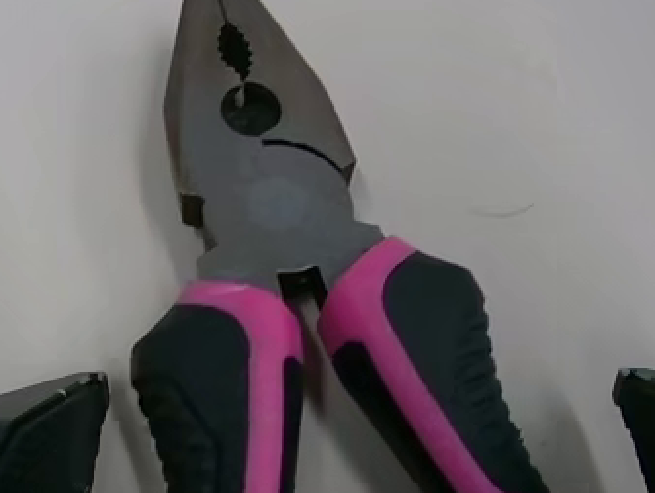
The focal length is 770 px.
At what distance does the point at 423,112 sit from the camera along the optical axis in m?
0.136

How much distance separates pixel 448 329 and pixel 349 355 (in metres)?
0.013

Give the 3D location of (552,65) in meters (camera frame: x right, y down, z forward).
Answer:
(0.042, -0.034, 0.149)

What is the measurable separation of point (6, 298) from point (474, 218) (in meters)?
0.073

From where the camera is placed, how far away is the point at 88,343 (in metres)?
0.107

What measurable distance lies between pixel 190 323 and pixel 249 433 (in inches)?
0.65

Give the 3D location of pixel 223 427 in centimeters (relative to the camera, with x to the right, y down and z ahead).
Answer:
(-1.2, 2.1, 8.5)

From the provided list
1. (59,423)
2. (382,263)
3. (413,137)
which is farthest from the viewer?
(413,137)

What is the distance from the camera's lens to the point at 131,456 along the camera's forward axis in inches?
3.90

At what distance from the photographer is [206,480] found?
0.083 metres

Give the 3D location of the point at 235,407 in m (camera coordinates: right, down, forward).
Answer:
(-0.011, 0.019, 0.087)

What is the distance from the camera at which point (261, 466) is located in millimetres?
84

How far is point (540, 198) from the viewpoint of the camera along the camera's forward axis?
0.130 metres

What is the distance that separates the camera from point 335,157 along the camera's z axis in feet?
0.372

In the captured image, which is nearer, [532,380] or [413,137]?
[532,380]

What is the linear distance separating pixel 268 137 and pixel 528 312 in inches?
1.85

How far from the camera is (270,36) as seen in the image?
0.123 meters

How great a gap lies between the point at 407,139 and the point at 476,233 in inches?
0.81

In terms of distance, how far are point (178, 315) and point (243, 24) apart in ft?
0.170

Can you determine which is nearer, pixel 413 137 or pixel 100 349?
pixel 100 349

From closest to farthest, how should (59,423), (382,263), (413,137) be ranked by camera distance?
(59,423) < (382,263) < (413,137)

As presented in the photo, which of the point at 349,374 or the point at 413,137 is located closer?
the point at 349,374

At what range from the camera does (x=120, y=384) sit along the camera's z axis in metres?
0.104
